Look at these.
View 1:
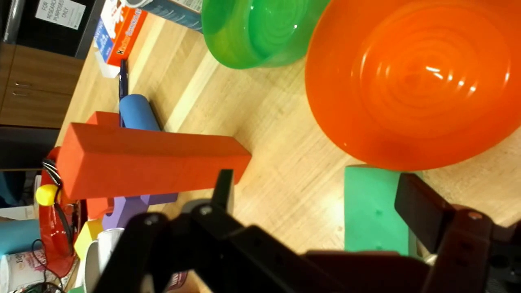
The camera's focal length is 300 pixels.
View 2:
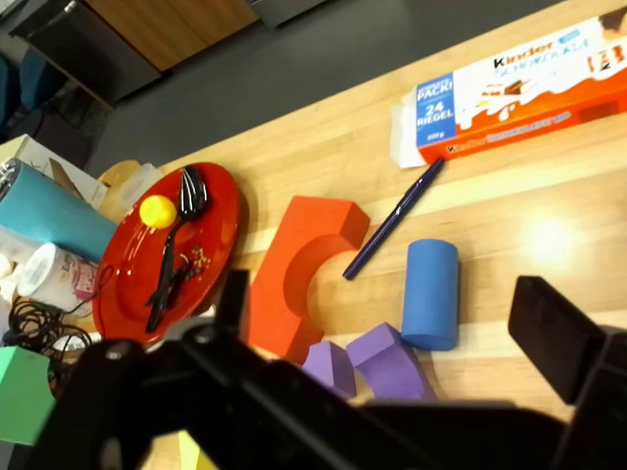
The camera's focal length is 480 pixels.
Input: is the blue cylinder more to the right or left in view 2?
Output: Right
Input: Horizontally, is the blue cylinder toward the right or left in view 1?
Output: Left
